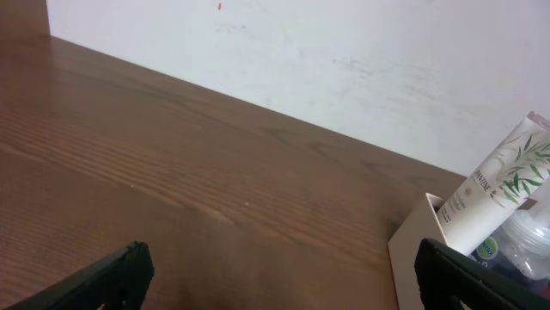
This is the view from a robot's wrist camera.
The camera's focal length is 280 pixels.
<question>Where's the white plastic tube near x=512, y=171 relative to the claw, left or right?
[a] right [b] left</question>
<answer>[a]</answer>
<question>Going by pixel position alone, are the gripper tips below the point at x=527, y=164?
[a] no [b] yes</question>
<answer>[b]</answer>
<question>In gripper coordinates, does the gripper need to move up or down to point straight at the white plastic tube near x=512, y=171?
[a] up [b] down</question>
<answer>[b]</answer>
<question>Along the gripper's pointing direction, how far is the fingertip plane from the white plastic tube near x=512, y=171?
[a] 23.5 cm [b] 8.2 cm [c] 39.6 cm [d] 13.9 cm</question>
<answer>[d]</answer>
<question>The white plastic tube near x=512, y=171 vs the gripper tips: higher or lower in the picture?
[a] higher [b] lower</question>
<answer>[a]</answer>
